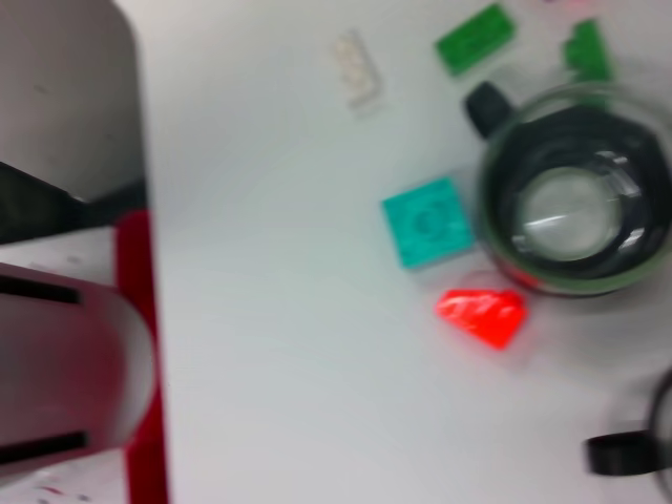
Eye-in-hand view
Give the depth of the teal block at (427, 221) relative to the camera. Answer in a sentence. Answer: It's roughly 11.0in from the lens.
what is distance of pixel (403, 414) to the camera
Tell me briefly. Answer: Roughly 10.8in from the viewpoint.
Guess how far pixel (552, 63) is from the lens. Answer in a sentence. Answer: It's roughly 11.2in from the lens.
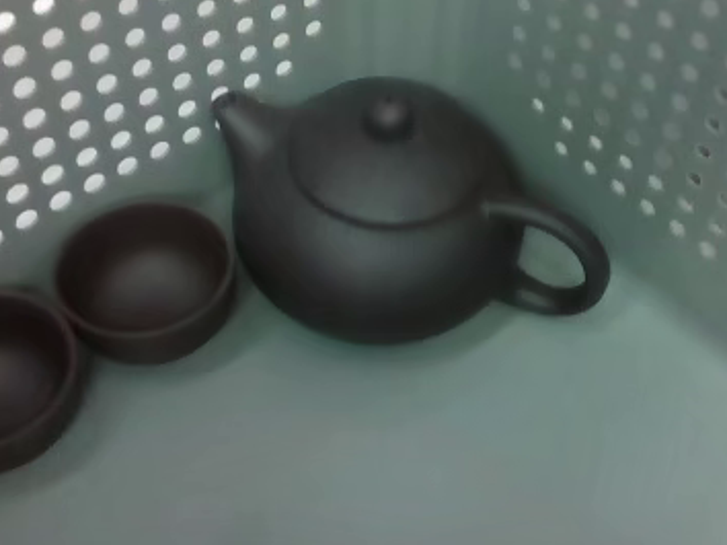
Give the depth of pixel (407, 426) relative to the camera. Answer in a sentence. Answer: It's roughly 13.5in from the lens.
what is distance of the black teapot at (393, 233) to the camera
Tell me briefly. Answer: Roughly 12.8in from the viewpoint.
Guess how far pixel (79, 35) is from the lens. Answer in a sentence. Answer: It's roughly 12.3in from the lens.
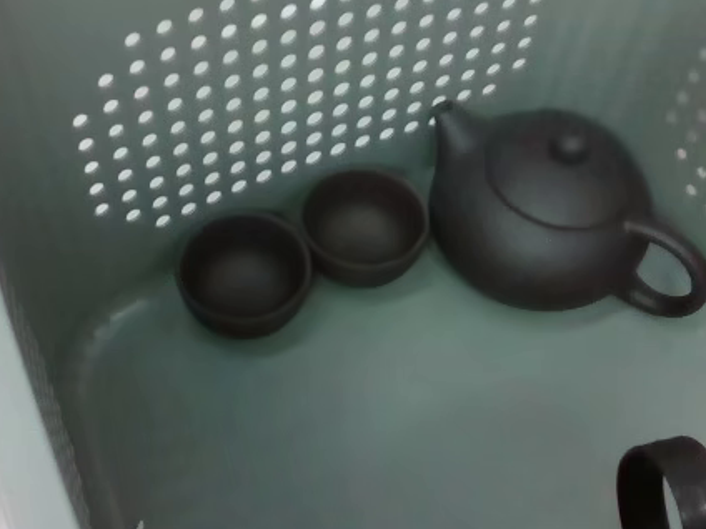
Give the depth of pixel (588, 383) relative to the camera. Answer in a sentence. Answer: It's roughly 14.6in from the lens.
what is distance of pixel (357, 67) to the camera
Tell me briefly. Answer: Roughly 13.7in from the viewpoint.
Guess how far pixel (430, 385) is from the lens. Answer in a sentence. Answer: It's roughly 14.4in from the lens.
